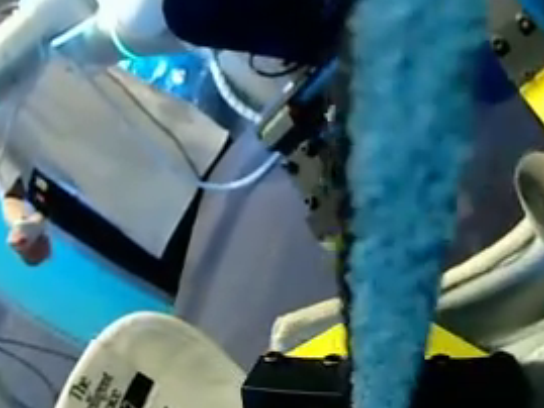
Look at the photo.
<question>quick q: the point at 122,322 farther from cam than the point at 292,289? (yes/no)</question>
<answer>no</answer>
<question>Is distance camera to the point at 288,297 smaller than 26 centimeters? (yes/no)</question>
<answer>no</answer>
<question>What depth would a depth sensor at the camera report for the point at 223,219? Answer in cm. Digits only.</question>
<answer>73.5</answer>
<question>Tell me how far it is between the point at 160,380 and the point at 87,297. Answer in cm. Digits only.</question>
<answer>271.8</answer>
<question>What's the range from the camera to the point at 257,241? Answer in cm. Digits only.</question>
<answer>53.8</answer>
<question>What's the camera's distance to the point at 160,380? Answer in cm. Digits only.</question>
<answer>13.9</answer>
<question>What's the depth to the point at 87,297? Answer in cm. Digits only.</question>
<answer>253.0</answer>
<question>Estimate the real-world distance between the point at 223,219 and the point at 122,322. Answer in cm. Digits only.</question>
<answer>60.2</answer>
